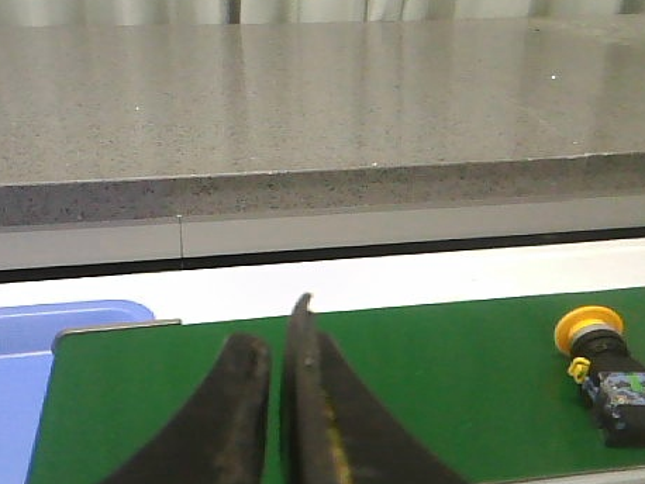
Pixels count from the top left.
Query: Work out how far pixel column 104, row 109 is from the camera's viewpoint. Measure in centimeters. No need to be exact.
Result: I'd say 72 cm.
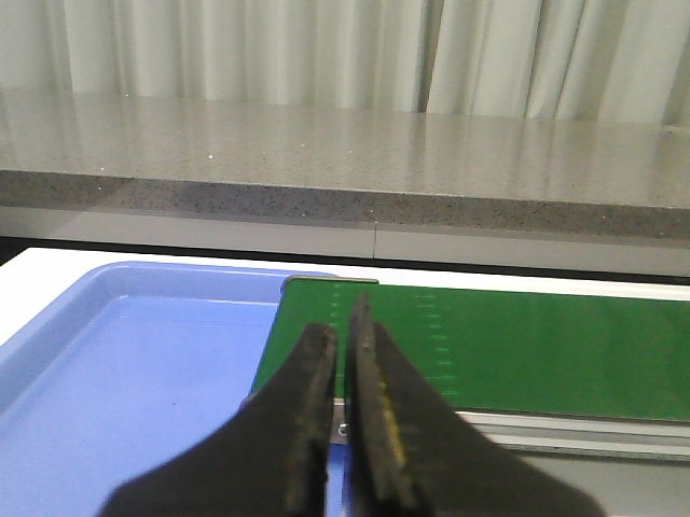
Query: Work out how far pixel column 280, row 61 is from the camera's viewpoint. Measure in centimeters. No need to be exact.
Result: I'd say 107 cm.
